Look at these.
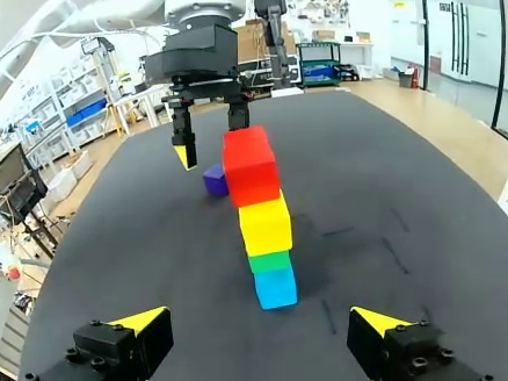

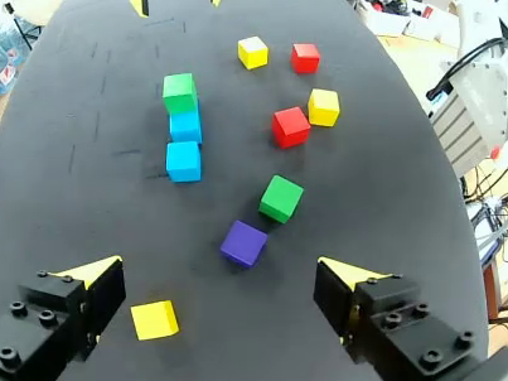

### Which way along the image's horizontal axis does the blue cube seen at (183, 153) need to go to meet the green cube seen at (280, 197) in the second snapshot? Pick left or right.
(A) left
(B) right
(B) right

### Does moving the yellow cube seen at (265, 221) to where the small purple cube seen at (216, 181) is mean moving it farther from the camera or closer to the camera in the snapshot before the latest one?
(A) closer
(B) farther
(B) farther

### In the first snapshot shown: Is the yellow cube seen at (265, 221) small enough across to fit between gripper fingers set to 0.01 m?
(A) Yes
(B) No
(B) No

